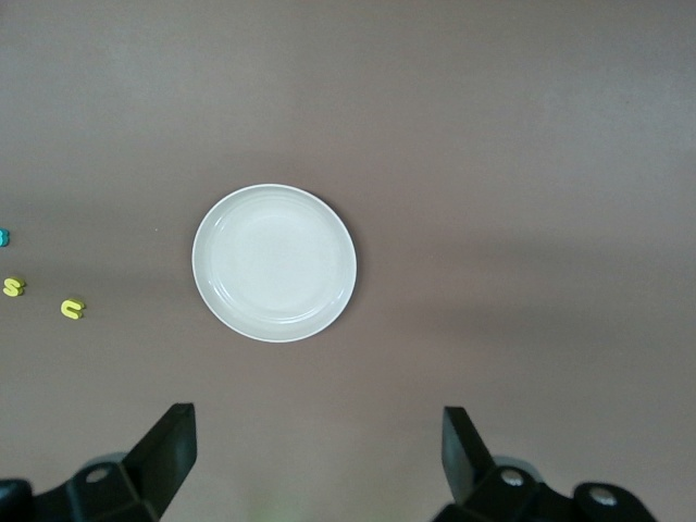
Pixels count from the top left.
Prompt: Is pixel (613,430) nearer than 100cm to the camera or not? (yes/no)
Response: Yes.

Prompt: Determine the distance from pixel (16,224) to pixel (508,106). Tell me briefly.
Response: Just about 61.7cm.

Prompt: Of pixel (498,46) and pixel (16,224), which sits deeper in the scene? Answer in a sentence.
Response: That's pixel (16,224).

Prompt: From this vantage point, how far off is pixel (474,125)? Tell me briefly.
Response: 48.0cm from the camera.

